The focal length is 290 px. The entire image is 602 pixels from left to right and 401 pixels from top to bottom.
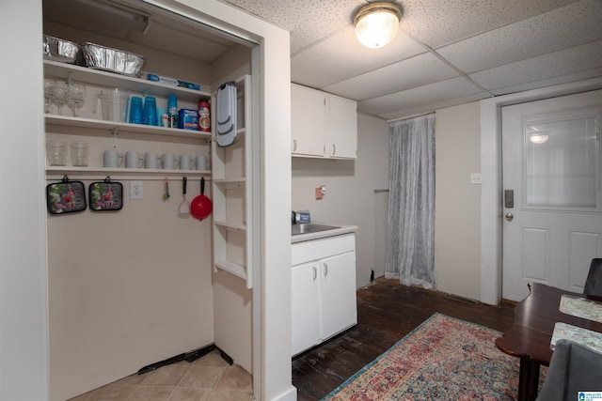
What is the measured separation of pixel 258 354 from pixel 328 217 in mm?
1776

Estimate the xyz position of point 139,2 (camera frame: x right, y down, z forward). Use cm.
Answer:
(-72, -89, 129)

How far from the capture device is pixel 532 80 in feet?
8.46

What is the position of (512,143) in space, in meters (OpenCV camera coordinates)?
(2.27, -0.62, 3.12)

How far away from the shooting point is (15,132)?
0.98 metres

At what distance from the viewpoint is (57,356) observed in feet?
5.62

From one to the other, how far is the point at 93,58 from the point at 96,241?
1092 mm

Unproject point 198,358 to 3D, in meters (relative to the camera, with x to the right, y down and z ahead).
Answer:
(-0.76, 1.18, 2.16)

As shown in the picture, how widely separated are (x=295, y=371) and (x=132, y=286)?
1280 millimetres

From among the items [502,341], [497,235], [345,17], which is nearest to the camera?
[502,341]

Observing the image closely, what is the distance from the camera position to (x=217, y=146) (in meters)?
2.14

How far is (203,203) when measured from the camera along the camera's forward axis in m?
2.18

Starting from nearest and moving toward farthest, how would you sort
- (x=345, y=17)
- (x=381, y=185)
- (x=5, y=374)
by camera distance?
1. (x=5, y=374)
2. (x=345, y=17)
3. (x=381, y=185)

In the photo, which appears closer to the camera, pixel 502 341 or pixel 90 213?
pixel 502 341

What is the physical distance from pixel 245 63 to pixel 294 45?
35 cm

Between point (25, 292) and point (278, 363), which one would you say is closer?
point (25, 292)

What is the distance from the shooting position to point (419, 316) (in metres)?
2.85

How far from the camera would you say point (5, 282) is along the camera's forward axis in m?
0.95

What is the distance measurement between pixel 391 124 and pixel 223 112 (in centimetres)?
278

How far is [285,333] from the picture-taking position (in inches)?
69.1

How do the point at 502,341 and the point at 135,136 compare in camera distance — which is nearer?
the point at 502,341

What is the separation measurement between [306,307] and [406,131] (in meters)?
2.78

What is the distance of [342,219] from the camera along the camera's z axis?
341 centimetres
